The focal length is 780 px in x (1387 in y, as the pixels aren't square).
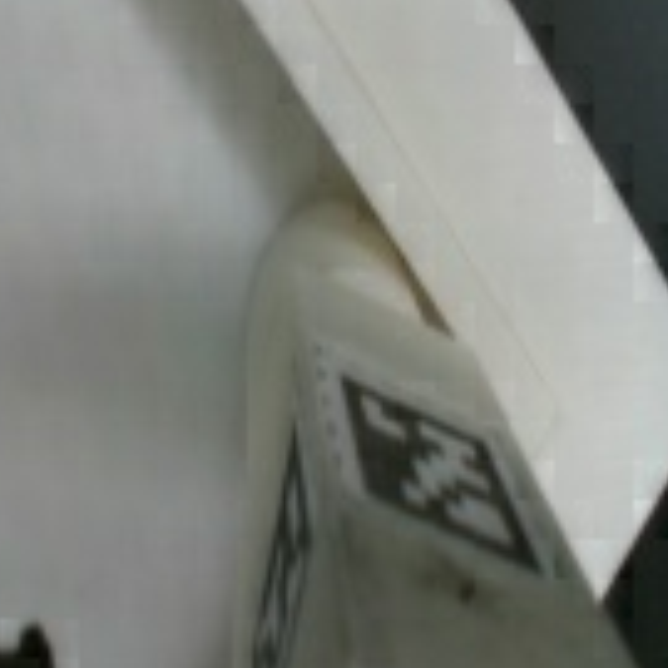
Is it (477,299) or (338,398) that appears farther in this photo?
(477,299)

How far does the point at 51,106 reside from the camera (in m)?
0.140

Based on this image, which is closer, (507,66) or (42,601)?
(507,66)

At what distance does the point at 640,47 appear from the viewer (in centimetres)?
15.3

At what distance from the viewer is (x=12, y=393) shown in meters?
0.149

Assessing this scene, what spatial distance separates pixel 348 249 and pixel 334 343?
1.18 inches

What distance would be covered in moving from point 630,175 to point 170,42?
9.2 cm

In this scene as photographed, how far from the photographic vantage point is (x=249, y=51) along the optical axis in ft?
0.467

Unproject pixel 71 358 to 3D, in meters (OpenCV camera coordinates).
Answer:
(-0.050, 0.003, 0.149)

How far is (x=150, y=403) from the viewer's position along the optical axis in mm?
153

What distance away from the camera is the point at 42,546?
0.511ft

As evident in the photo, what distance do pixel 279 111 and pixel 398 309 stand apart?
35 mm

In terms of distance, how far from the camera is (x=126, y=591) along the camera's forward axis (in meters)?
0.160

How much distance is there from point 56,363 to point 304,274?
0.059 m

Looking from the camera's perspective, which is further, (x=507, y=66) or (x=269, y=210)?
(x=269, y=210)

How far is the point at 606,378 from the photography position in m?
0.134

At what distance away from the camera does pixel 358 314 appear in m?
0.117

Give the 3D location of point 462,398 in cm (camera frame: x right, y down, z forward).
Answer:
(1.8, 0.5, 11.0)

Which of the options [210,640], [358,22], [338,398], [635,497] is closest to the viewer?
[338,398]

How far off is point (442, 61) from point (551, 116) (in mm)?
19

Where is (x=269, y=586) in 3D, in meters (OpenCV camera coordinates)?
(-0.008, 0.017, 0.096)

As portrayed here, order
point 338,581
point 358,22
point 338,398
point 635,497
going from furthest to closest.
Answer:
1. point 635,497
2. point 358,22
3. point 338,398
4. point 338,581

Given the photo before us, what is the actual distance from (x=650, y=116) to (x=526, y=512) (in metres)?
0.083
